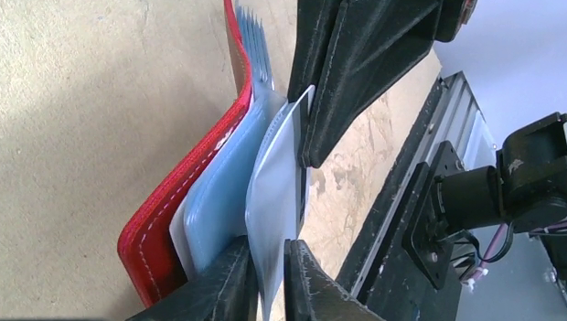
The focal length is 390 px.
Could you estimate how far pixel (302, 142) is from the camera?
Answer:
Around 0.15 m.
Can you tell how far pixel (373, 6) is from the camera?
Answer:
Its depth is about 0.13 m.
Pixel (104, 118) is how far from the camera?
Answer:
Roughly 0.20 m from the viewpoint.
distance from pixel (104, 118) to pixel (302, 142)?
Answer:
Somewhere around 0.11 m.
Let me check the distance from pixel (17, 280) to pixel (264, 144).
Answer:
Just about 0.12 m.
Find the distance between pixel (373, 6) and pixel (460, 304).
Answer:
Somewhere around 0.39 m.
